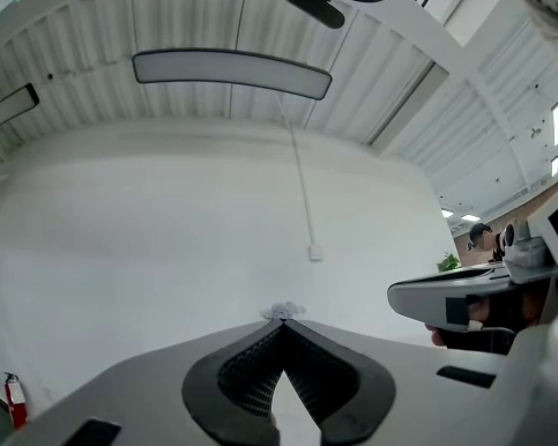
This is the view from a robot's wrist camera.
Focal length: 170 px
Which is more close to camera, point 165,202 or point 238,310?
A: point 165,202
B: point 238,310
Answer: B
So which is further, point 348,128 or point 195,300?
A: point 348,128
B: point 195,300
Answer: A
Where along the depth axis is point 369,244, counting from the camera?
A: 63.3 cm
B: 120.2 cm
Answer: B
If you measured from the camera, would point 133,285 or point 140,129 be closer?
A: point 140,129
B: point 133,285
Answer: B
